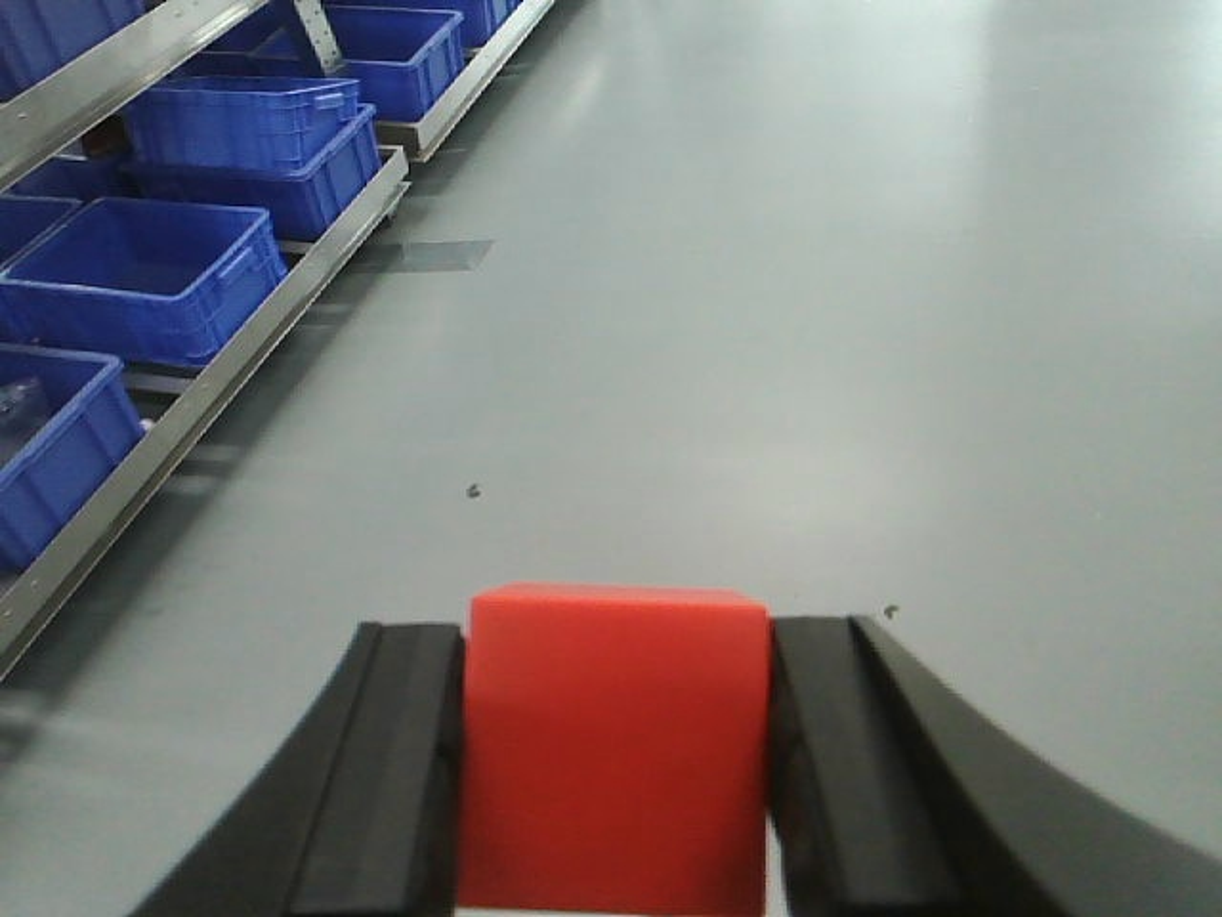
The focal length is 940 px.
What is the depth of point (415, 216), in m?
2.551
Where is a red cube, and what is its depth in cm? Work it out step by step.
Position in the image: (615, 746)
Edges: (464, 745), (768, 755)
Span in the image = sqrt((768 - 464)^2 + (755 - 745)^2) = 304 px
Actual span ≈ 3.5 cm
Depth = focal length * actual span / span in the image = 940 * 3.5 / 304 = 10.8 cm
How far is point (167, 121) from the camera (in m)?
2.026
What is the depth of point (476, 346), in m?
2.011
